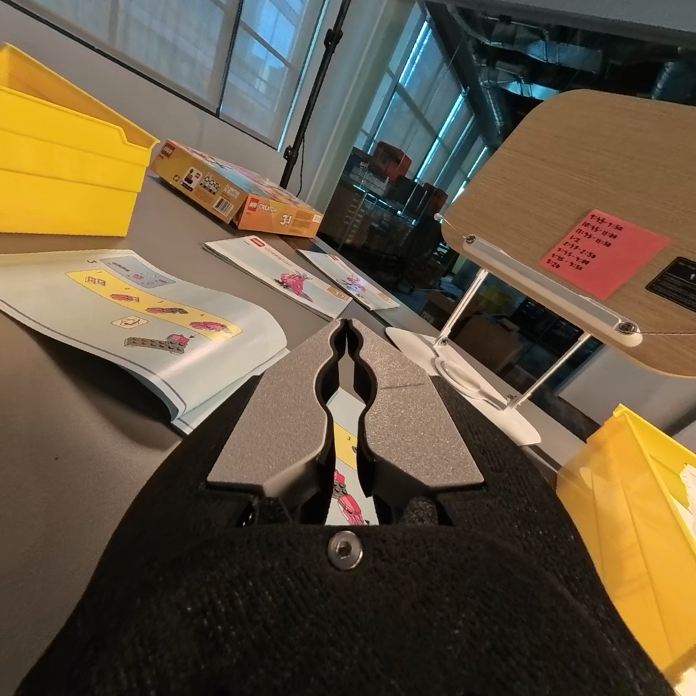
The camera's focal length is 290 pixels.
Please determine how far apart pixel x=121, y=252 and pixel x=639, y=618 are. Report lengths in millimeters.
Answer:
Between pixel x=121, y=252 and pixel x=639, y=618, the distance is 428 millimeters.
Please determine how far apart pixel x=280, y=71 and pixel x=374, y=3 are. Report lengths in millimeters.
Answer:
Between pixel x=280, y=71 and pixel x=374, y=3, the distance is 1019 millimeters.
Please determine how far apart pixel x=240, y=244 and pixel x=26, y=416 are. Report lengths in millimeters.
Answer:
Between pixel x=240, y=244 and pixel x=26, y=416, the distance is 349 millimeters.
